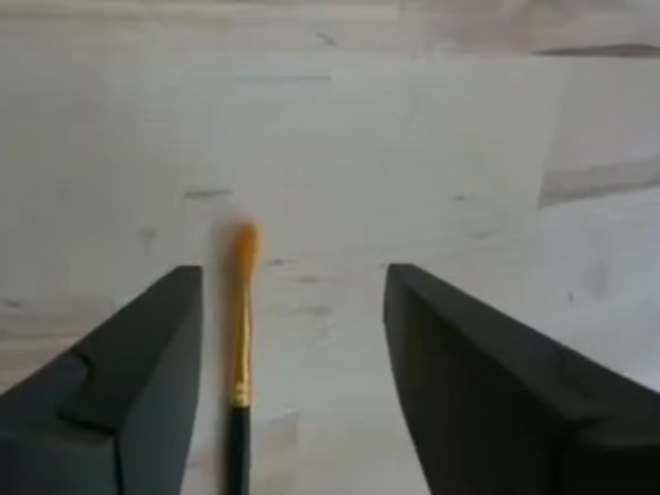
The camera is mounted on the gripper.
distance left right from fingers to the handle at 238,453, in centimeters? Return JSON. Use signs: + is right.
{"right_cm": -1.0}

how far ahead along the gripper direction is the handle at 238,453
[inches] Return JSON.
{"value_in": 1.0}

